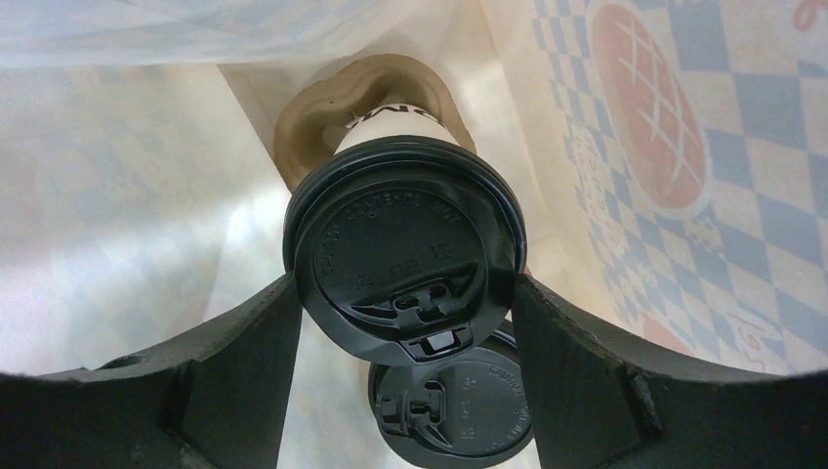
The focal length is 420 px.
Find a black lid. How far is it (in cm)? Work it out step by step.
Position in the image: (406, 234)
Edges: (358, 145), (458, 352)
Apparent size = √((458 - 358)² + (352 - 145)²) = 230 px
Real size ≈ 8.2 cm
Depth = focal length · real size / apparent size = 420 · 8.2 / 230 = 15.0 cm
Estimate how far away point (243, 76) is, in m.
0.258
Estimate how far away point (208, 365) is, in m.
0.077
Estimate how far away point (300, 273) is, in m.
0.143
